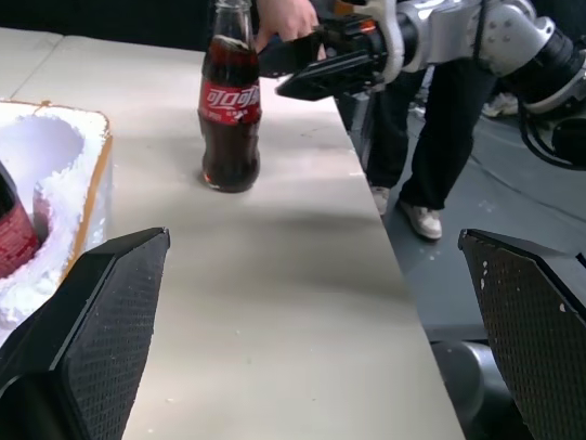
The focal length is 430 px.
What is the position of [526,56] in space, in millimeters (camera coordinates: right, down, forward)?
(190, -133, 349)

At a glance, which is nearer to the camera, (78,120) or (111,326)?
(111,326)

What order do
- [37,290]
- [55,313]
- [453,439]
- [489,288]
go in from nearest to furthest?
[55,313] → [489,288] → [37,290] → [453,439]

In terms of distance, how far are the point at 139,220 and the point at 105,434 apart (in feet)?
1.013

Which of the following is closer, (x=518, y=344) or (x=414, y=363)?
(x=518, y=344)

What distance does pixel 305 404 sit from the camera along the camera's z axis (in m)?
0.262

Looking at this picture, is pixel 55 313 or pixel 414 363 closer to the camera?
pixel 55 313

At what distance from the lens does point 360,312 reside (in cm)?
32.4

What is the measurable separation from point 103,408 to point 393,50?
0.339 m

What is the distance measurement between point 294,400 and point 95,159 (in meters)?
0.188

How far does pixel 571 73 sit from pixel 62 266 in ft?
1.277

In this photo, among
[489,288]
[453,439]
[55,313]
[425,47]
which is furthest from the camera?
[425,47]

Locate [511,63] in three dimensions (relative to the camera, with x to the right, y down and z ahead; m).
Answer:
(0.181, -0.130, 0.356)

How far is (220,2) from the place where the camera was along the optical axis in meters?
0.318

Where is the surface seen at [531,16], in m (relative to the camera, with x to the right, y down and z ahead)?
(0.190, -0.163, 0.342)

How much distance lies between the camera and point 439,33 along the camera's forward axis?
0.354 meters

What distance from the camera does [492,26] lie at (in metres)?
0.343

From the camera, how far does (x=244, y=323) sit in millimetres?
297

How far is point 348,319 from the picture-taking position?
317 millimetres

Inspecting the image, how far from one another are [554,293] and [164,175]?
1.249 ft

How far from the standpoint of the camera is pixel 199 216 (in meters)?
0.374

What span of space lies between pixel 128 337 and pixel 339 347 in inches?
9.45

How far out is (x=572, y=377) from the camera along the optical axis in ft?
0.220
